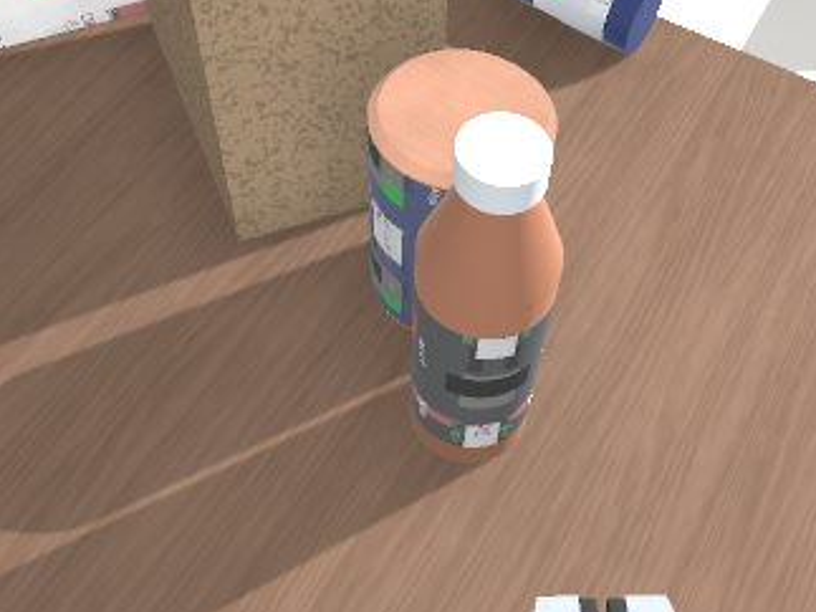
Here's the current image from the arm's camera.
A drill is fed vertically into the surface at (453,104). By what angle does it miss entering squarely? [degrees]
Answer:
0
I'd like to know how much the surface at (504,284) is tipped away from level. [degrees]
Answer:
69
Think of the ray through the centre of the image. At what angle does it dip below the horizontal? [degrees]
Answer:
55
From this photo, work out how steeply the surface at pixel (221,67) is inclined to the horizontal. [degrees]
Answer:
89
